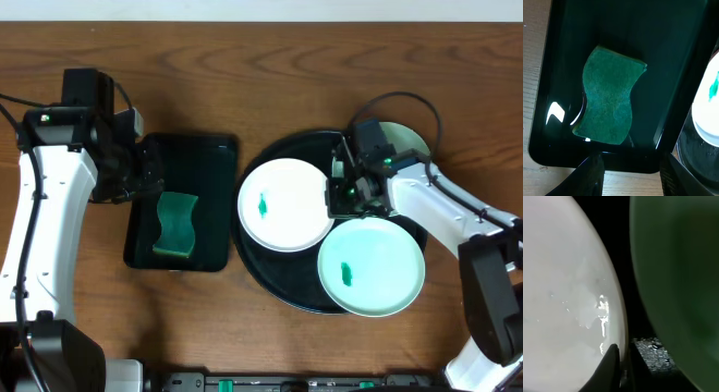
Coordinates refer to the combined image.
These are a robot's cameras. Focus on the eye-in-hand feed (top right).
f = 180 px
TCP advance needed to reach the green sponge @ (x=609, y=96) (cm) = 12.9
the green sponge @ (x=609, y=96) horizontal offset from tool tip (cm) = 2.7 to the left
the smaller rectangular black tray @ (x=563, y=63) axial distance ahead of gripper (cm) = 14.9
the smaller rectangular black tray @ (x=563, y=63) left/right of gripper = left
